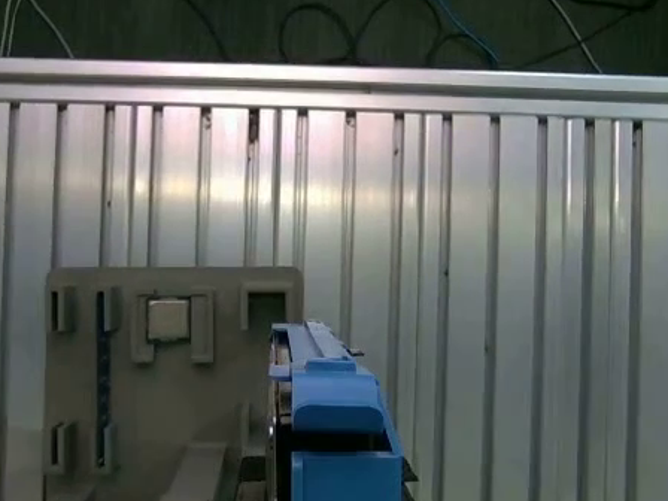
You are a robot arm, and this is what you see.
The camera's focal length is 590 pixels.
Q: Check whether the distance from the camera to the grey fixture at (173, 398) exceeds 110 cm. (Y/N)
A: N.
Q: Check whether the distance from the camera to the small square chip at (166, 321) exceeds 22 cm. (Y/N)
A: Y.
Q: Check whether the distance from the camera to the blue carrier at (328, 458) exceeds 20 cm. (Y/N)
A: N.
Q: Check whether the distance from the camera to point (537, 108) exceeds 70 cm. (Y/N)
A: N.
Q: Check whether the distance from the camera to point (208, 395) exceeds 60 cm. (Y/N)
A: N.
